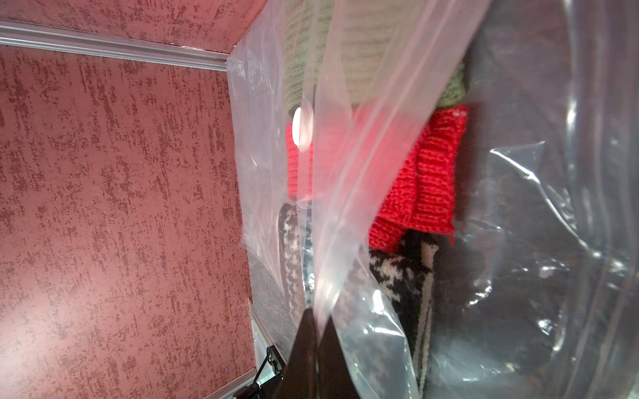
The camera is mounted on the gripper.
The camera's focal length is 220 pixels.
> The surface at [160, 331]: more than 100 centimeters from the lens or not?
1: No 2: Yes
1
> Is the camera more than 31 centimeters away from the surface at [479, 370]?
1: Yes 2: No
2
> How far is the surface at [372, 242] located from the surface at [223, 257]?
1: 66.3 centimeters 2: 38.4 centimeters
1
> how far is it the surface at [479, 370] to the surface at [160, 331]
1: 80.8 centimeters 2: 165.6 centimeters 3: 39.5 centimeters
1
> What's the distance to the surface at [258, 237] from the camera position?
1: 95.7 centimeters 2: 35.6 centimeters 3: 58.3 centimeters 4: 21.7 centimeters
3
> What's the z-distance of the surface at [223, 257] from the camera?
1: 44.9 centimeters 2: 73.3 centimeters
2
> Which one is more in the foreground, the surface at [372, 242] or the surface at [202, 62]?
1: the surface at [202, 62] 2: the surface at [372, 242]
2
